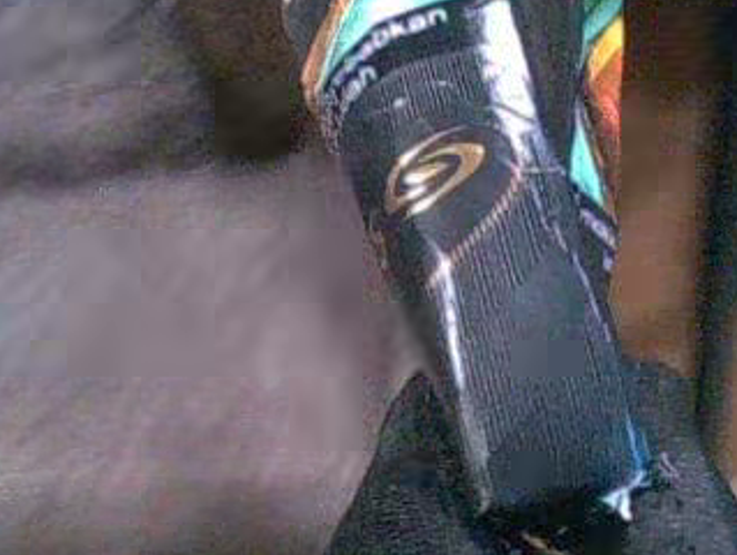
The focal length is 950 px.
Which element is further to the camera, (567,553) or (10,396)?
(10,396)

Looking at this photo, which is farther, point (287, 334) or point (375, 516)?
point (287, 334)

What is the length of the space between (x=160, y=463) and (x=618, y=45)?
520mm

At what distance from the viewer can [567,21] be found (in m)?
0.098

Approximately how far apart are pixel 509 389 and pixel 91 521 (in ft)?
1.841

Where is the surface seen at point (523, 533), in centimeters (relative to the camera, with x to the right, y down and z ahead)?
(1.2, 1.9, 6.9)

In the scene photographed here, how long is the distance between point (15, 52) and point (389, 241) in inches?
46.50

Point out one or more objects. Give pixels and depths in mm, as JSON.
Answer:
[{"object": "crinkled foil snack wrapper", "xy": [472, 227], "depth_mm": 77}]

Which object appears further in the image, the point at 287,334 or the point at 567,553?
the point at 287,334

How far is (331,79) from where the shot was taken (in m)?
0.097

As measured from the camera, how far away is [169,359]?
2.191 feet

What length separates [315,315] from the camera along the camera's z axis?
676mm

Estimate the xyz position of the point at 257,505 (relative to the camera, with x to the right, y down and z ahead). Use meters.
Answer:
(-0.066, 0.137, 0.564)

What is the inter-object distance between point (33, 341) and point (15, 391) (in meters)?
0.057

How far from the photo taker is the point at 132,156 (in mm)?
990

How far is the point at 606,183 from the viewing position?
9.0 centimetres

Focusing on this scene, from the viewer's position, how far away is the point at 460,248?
76mm

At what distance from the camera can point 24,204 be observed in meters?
0.886
